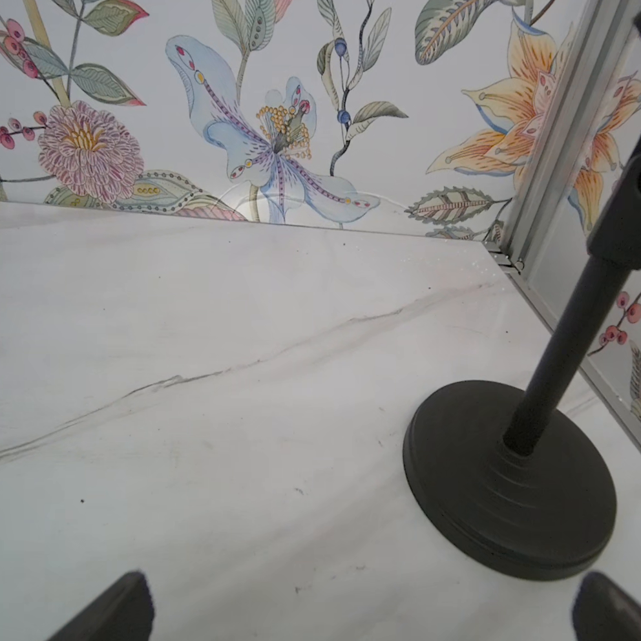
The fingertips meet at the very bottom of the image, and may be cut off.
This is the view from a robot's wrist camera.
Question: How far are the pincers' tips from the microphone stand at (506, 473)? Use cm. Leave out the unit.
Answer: 15.1

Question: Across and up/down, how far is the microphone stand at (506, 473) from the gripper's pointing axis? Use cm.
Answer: right: 7.8, down: 6.7

